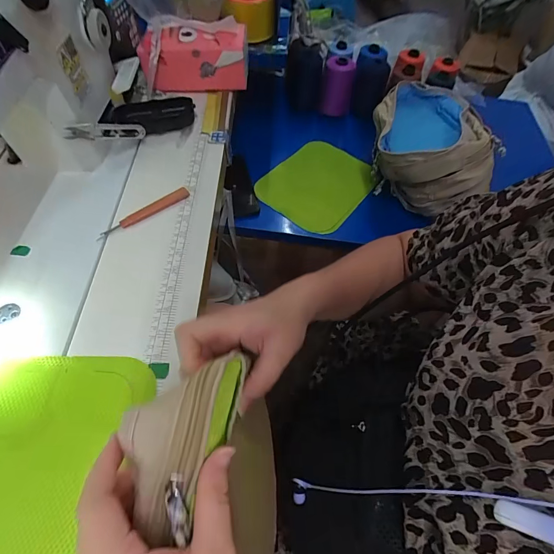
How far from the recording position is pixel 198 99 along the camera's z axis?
1.950 ft

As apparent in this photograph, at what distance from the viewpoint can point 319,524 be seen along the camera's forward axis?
0.314 metres

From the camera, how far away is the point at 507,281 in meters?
0.261

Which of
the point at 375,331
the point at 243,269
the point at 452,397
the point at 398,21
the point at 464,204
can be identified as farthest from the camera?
the point at 398,21

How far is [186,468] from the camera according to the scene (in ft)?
0.653

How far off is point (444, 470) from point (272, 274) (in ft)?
1.737

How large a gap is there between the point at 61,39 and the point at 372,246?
415 millimetres

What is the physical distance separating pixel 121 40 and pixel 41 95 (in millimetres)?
184

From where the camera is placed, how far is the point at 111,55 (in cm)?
48.6

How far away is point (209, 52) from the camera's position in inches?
20.62

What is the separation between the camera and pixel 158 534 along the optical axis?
0.194m

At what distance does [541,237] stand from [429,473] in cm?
19.5

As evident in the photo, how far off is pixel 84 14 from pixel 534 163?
1265mm

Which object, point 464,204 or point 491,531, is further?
point 464,204

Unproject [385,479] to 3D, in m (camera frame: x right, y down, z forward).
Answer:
(0.089, 0.167, 0.286)

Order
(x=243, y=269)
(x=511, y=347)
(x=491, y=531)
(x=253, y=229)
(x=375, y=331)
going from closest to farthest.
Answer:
1. (x=491, y=531)
2. (x=511, y=347)
3. (x=375, y=331)
4. (x=253, y=229)
5. (x=243, y=269)

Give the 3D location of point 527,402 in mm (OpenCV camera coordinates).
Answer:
(161, 81, 225)

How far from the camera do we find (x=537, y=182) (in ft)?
0.949

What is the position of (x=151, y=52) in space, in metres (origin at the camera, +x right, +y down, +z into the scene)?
(-0.188, -0.336, 0.521)

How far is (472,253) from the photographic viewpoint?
0.324 meters

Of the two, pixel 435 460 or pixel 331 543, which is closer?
pixel 435 460

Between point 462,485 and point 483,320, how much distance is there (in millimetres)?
117

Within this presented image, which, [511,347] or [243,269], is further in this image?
[243,269]
